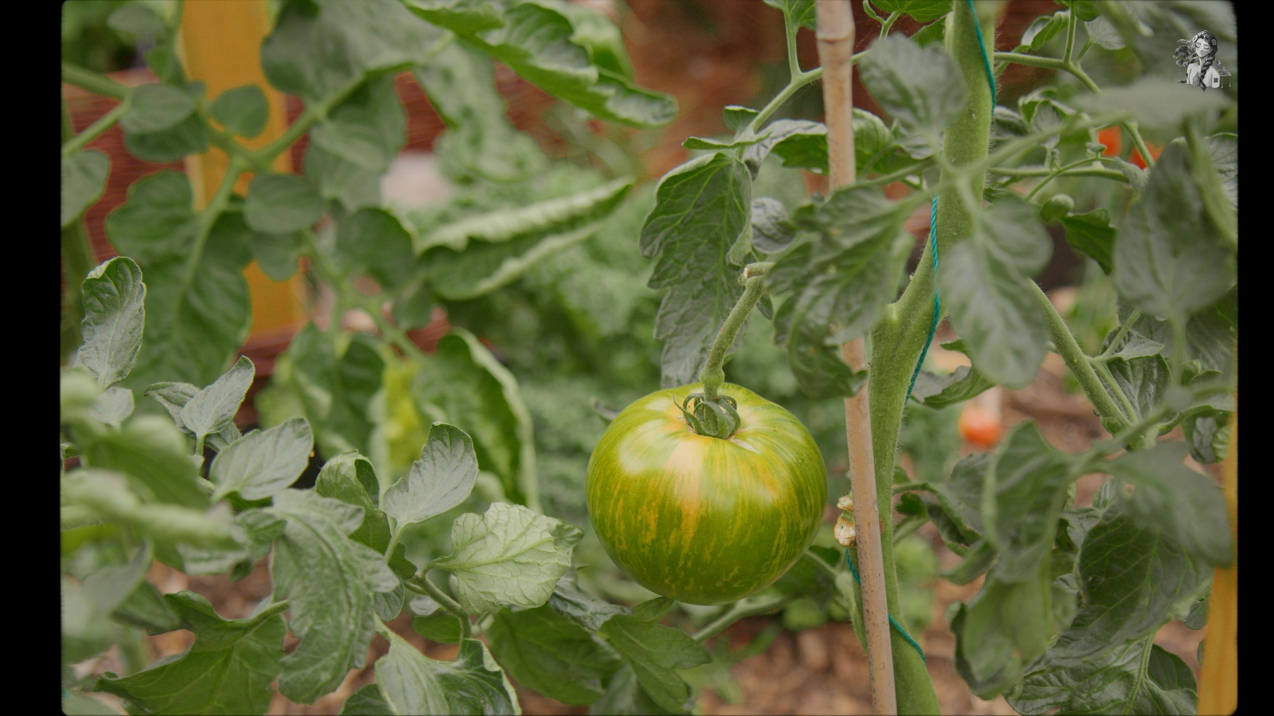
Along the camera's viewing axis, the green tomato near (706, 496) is 32.8 centimeters out.
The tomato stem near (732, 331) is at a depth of 33.6 centimeters.
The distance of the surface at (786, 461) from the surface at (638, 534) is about 4.8 centimeters.
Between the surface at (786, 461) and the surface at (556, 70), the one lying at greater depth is the surface at (556, 70).
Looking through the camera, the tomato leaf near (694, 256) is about 37.2 centimeters away.
